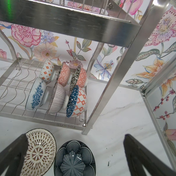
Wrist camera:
How far left or right of the fingertips is the dish rack at (32, 119)? Use centimeters. No need to be exact. Return JSON. Positive means right.
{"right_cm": -14}

Measured only along the gripper's pointing direction, how far away from the fingertips is the dish rack at (32, 119)? Use centimeters. No need to be exact. Return JSON.
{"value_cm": 18}

If the gripper were to line up with the cream bowl at (39, 152), would it shift left or right? Return JSON.
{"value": "left"}

depth from camera for the cream bowl at (39, 152)
Use centimeters. No need to be exact. Return JSON.
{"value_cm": 31}

